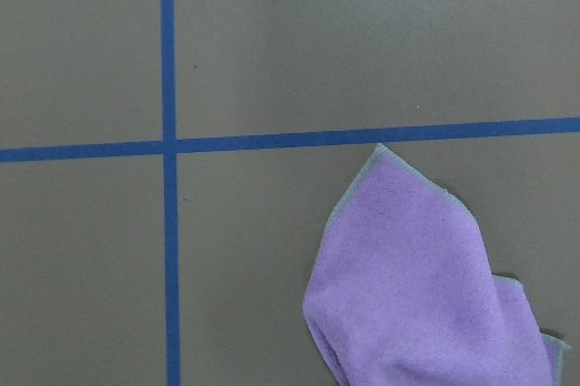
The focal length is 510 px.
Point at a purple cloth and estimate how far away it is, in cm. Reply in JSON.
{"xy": [434, 339], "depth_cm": 31.3}
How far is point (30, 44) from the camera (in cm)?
38.1
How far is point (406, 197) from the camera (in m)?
0.350
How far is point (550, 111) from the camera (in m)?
0.343
